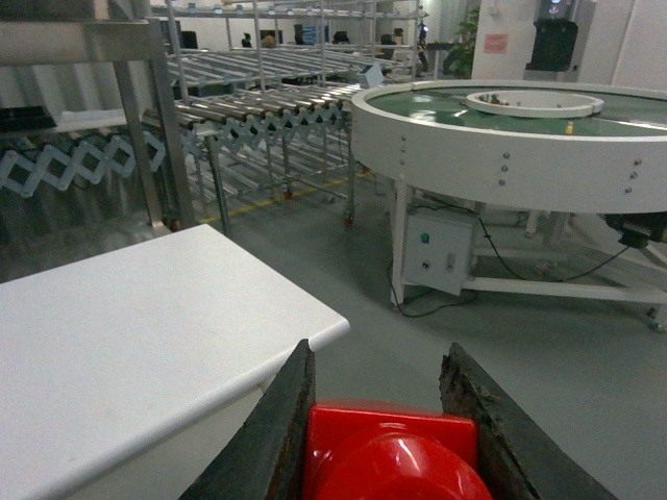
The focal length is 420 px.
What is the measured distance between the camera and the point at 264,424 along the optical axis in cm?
6.9

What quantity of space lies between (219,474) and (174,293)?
2.231 feet

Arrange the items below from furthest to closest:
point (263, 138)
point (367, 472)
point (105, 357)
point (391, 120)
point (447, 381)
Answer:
point (263, 138) → point (391, 120) → point (105, 357) → point (447, 381) → point (367, 472)

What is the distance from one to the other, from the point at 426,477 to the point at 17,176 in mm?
1860

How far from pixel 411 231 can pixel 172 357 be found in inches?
50.31

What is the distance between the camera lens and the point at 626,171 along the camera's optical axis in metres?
1.29

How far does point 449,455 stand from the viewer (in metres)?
0.07

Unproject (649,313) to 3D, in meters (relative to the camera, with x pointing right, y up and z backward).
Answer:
(1.396, -0.239, -1.862)

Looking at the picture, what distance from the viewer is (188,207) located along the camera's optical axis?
1.24m

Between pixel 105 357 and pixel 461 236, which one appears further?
pixel 461 236

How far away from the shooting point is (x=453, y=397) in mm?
85

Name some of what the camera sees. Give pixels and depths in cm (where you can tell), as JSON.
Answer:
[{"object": "shelf", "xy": [137, 105]}, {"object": "glossy red block", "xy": [394, 458], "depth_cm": 6.4}]

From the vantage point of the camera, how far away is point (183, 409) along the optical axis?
0.47 m

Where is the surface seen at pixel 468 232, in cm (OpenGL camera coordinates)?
(48.9, 10.3, -158.2)

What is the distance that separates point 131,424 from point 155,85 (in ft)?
3.00

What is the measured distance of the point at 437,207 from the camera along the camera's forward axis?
1.70 metres

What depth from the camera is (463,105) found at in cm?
204.2

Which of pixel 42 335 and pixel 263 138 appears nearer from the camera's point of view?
pixel 42 335
